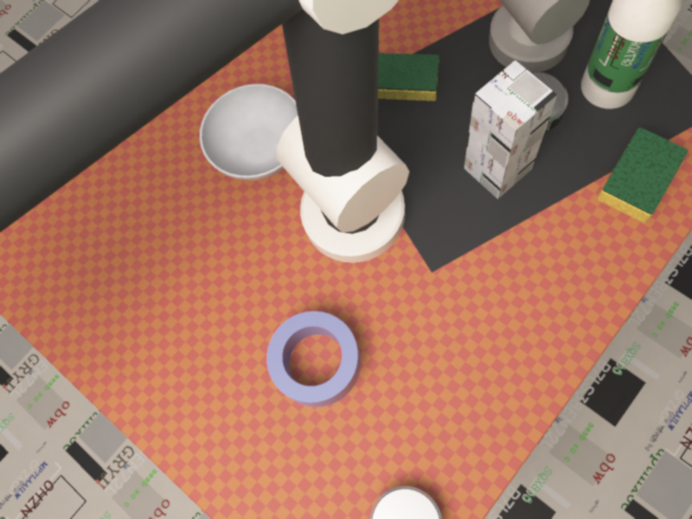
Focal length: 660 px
- How far off is the bowl at x=246, y=131 from whoever took this picture? [cm] Digits only.
= 99.7
- Is it the case that the point at x=283, y=127 is closer to the camera than the box at x=507, y=128?
= No.
- distance camera the point at x=69, y=3
[cm] Digits only.
= 207.8
- Looking at this photo, what's the depth of the sponge at x=643, y=175? [cm] Digits only.
= 87.5
